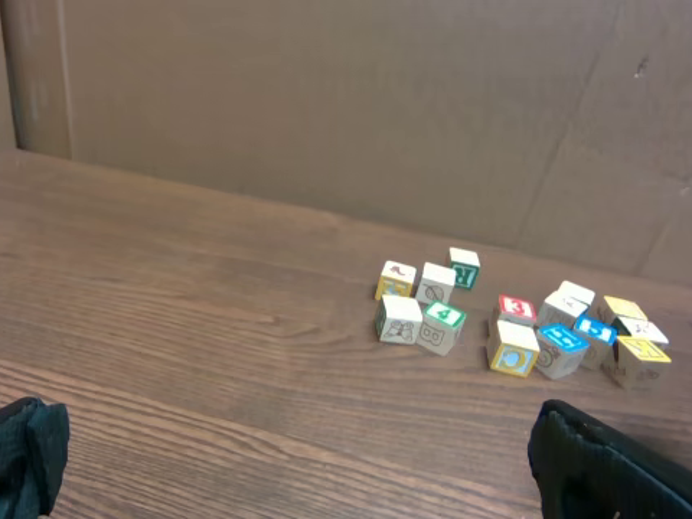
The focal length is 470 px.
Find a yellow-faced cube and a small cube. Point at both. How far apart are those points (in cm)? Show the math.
Yellow-faced cube: at (512, 348), depth ≈ 37.2 cm
Small cube: at (400, 317), depth ≈ 38.6 cm
Offset in the image plane ≈ 9.0 cm
Depth offset = 38.6 - 37.2 = 1.4 cm
Total distance = sqrt(offset in the image plane^2 + depth offset^2) = sqrt(9.0^2 + 1.4^2) = 9.1 cm
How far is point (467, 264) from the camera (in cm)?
48.1
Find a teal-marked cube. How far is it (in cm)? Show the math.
Location: (463, 258)
Edges: (463, 250), (463, 287)
Size in the image = 287 - 250 = 37 px
Physical size ≈ 4.0 cm
Distance from the camera = focal length * physical size / size in the image = 470 * 4.0 / 37 = 50.8 cm
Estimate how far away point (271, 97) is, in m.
0.611
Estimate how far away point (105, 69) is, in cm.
66.8
